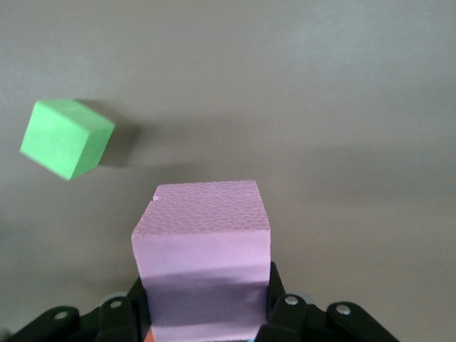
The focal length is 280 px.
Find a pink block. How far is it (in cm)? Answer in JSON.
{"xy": [201, 235], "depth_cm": 11.2}
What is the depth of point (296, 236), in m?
0.363
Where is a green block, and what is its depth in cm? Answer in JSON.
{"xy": [67, 135], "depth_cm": 27.6}
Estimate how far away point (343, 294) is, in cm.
38.6
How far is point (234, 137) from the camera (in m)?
0.328
